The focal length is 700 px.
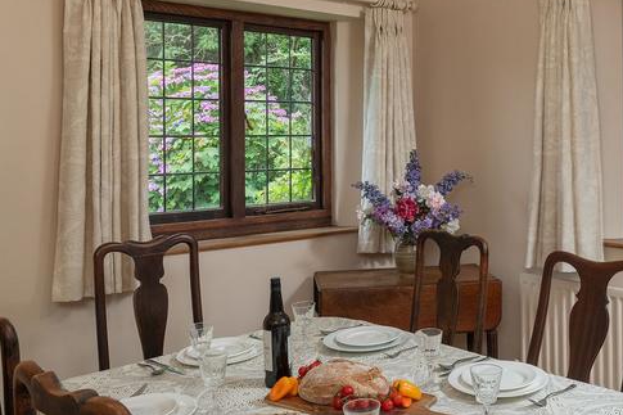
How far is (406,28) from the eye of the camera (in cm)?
396

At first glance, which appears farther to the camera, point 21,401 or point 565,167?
point 565,167

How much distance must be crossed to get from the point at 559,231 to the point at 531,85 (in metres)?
0.78

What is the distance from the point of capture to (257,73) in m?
3.86

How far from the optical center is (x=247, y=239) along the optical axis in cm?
366

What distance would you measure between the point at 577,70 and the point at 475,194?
0.99 m

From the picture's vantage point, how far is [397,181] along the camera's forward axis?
12.6 feet

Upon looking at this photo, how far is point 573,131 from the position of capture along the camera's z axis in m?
3.07

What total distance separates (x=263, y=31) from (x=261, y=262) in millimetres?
1250

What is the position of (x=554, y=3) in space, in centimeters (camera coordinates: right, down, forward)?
(115, -97, 312)

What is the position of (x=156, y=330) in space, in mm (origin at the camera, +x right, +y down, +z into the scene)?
(-528, 427, 2636)

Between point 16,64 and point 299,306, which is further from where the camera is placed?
point 16,64

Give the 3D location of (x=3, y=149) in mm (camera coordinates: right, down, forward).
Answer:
(-1213, -244, 3060)

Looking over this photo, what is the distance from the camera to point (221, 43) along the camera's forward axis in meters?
3.74

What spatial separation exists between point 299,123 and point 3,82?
1523 mm

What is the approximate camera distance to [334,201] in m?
4.07

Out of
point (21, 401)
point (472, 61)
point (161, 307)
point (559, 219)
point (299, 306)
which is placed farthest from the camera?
point (472, 61)

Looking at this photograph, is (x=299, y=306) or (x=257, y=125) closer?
(x=299, y=306)

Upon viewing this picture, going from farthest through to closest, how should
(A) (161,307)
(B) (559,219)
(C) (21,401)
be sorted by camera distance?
(B) (559,219)
(A) (161,307)
(C) (21,401)

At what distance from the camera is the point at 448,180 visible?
349 centimetres

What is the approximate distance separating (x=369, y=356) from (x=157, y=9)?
2.16 meters

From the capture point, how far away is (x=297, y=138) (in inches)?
158

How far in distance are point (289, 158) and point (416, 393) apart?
240cm
